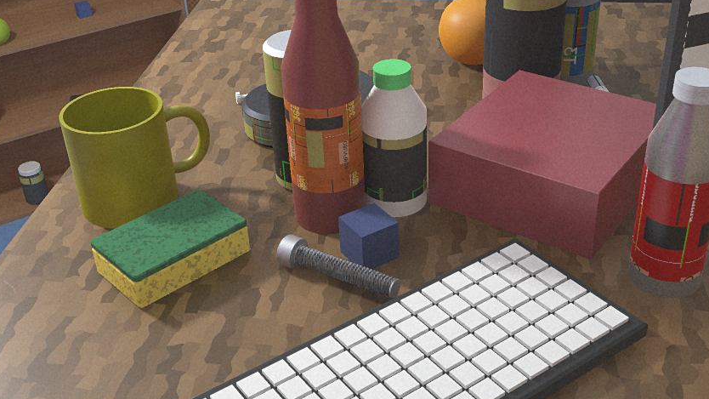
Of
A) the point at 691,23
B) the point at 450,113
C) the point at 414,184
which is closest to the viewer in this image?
the point at 691,23

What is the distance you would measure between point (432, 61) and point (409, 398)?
53.3cm

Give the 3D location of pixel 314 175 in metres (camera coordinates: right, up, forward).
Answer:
(-0.032, 0.019, 0.720)

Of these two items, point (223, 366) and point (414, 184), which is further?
point (414, 184)

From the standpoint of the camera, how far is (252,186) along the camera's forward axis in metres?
0.816

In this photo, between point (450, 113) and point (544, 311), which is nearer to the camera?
point (544, 311)

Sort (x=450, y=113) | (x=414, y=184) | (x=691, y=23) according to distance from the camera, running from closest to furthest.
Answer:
(x=691, y=23)
(x=414, y=184)
(x=450, y=113)

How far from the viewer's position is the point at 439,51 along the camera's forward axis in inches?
41.02

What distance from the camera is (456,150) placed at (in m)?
0.734

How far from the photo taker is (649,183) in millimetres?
629

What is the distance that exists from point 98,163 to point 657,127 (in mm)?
429

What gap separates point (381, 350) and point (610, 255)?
0.709 feet

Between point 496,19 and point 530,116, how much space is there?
0.127 meters

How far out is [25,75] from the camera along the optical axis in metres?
2.397

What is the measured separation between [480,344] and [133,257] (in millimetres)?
265

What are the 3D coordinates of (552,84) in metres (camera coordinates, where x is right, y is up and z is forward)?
(0.179, 0.104, 0.823)

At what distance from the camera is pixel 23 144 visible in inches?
97.59

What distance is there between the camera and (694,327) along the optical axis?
2.084ft

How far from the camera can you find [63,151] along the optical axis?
255.3cm

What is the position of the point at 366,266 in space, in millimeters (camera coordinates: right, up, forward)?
(9, -52, 703)

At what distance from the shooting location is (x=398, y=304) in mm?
644

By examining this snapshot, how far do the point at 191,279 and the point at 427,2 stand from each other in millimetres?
604

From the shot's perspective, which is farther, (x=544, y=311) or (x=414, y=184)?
(x=414, y=184)
